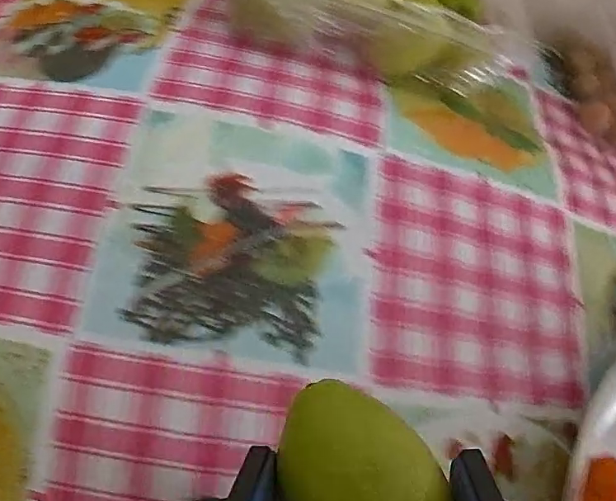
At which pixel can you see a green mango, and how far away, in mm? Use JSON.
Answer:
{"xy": [362, 492], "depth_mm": 97}

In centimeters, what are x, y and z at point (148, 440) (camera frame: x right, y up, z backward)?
(-6.1, -6.8, -17.2)

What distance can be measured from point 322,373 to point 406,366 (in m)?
0.038

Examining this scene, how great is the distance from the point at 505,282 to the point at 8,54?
30.2cm

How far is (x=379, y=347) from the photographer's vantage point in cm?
21.3

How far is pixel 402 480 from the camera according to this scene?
0.320ft

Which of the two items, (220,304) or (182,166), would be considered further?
(182,166)

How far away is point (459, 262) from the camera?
0.245 m

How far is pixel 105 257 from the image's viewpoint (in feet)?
0.661

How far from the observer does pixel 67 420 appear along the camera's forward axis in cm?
16.7

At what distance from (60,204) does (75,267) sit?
0.106ft

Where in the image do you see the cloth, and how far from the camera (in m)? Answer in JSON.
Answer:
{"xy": [458, 264], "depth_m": 0.244}

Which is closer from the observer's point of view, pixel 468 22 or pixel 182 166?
pixel 182 166

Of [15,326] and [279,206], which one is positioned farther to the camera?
[279,206]

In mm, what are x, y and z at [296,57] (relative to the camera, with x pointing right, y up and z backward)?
(-9, 114, -285)

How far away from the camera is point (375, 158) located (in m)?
0.261

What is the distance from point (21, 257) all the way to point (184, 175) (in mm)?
83

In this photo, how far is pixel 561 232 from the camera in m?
0.275

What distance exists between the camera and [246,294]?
8.25 inches
